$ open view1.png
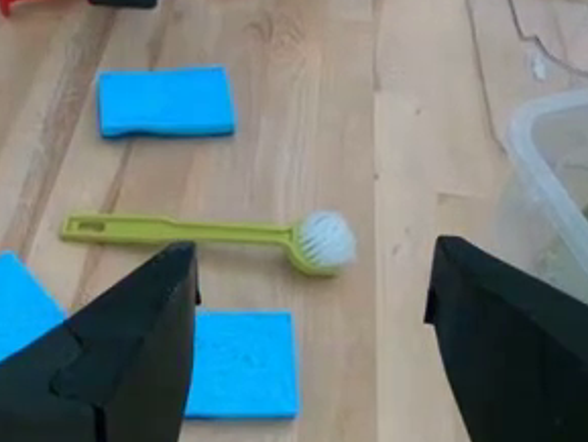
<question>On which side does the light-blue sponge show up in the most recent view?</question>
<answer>left</answer>
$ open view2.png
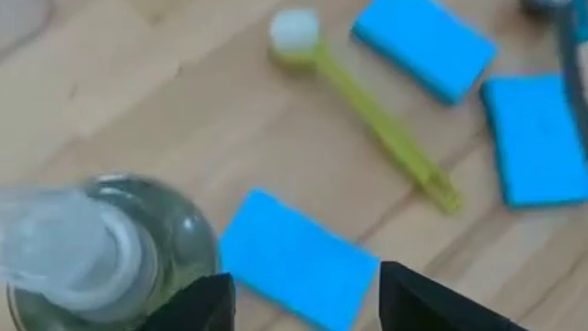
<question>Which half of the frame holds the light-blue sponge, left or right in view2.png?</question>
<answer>right</answer>
